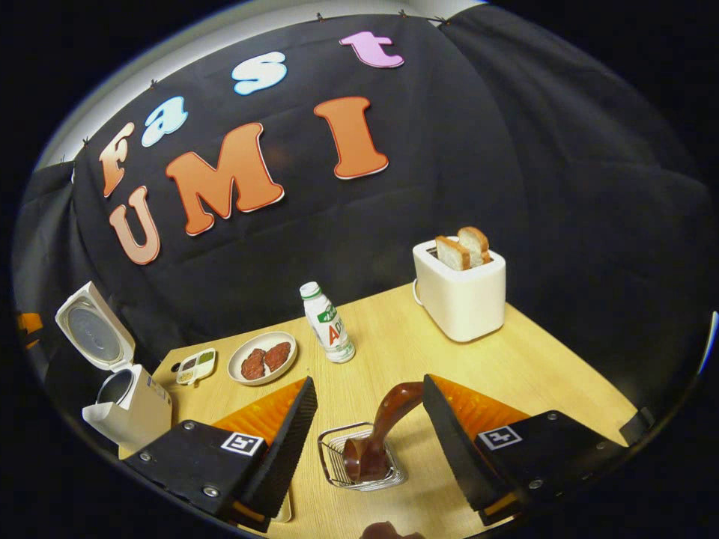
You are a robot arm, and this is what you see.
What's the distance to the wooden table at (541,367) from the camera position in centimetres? 26.9
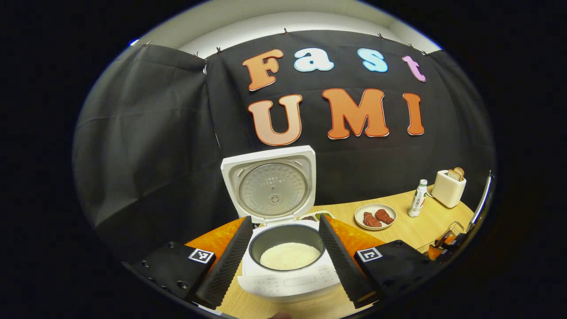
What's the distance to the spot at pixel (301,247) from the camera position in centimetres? 39.5
